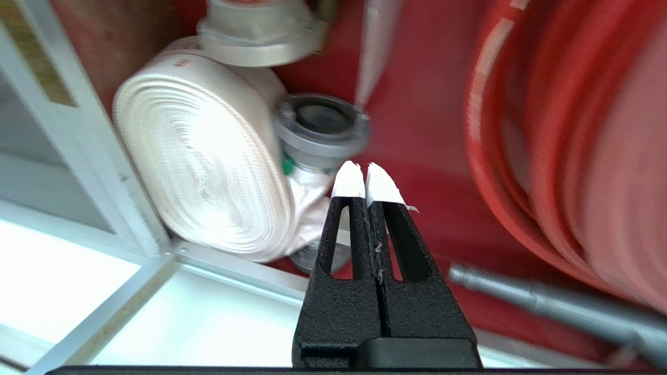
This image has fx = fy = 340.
I'd like the distance from the camera to the spot at pixel [597, 140].

0.218 m

Estimate the camera's range to the spot at pixel [465, 171].

0.435 m

is the spot at pixel [108, 276] more distant from the lens than the spot at pixel [173, 222]

yep

Find how much deeper the spot at pixel [467, 186] is than the spot at pixel [263, 116] in this image.

0.110 m

does the spot at pixel [587, 51] exceed 0.13 m in distance from the camera

yep

Tell me how far it is between the spot at pixel [467, 186] and the spot at pixel [587, 51].

0.259 m

